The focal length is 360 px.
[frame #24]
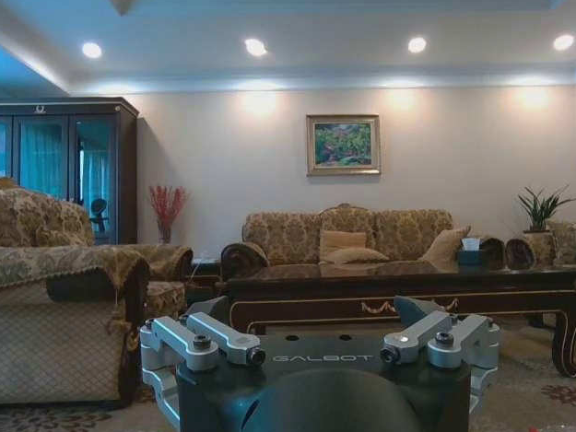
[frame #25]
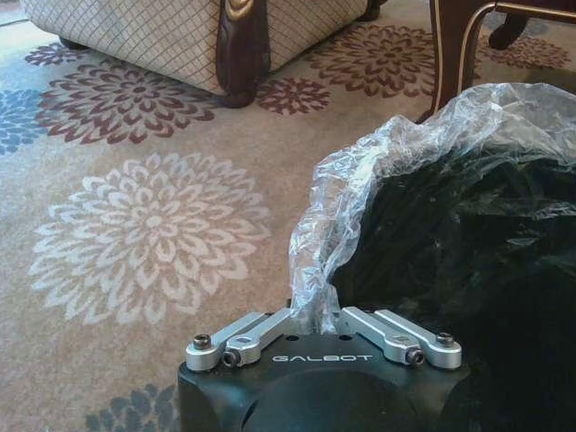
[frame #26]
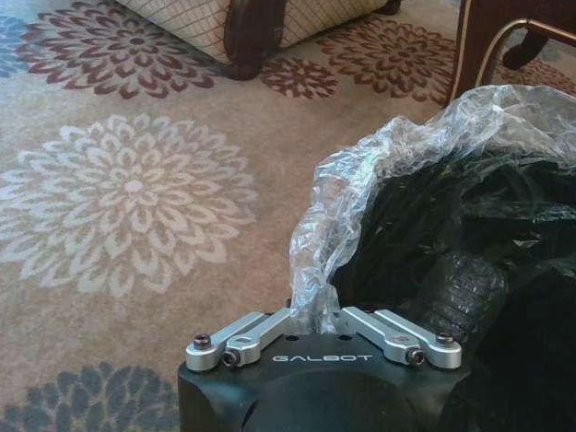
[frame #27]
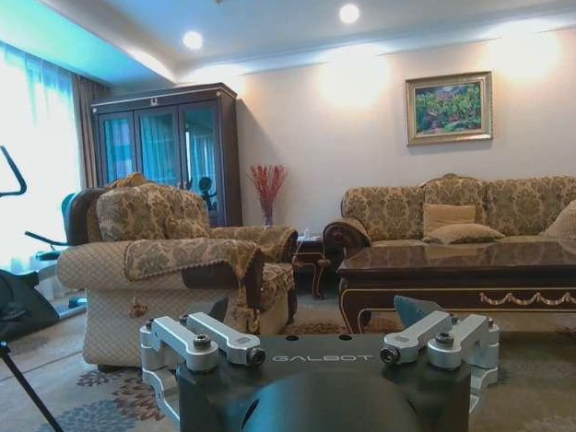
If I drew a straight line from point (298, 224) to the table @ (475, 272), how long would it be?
246 cm.
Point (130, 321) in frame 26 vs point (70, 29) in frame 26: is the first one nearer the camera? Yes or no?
Yes.
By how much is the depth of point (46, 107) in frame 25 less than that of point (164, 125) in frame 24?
288 cm.
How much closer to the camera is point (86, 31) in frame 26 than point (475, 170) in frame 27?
250 cm.
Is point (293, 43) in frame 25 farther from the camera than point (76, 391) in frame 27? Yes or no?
No.
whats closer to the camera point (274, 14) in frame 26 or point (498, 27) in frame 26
Point (498, 27) in frame 26.
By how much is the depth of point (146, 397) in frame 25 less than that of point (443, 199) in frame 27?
282 cm.
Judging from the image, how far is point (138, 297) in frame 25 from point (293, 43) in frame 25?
86 cm.
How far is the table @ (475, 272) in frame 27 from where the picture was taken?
154 cm.
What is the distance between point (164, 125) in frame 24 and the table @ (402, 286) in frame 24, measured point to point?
319 cm.
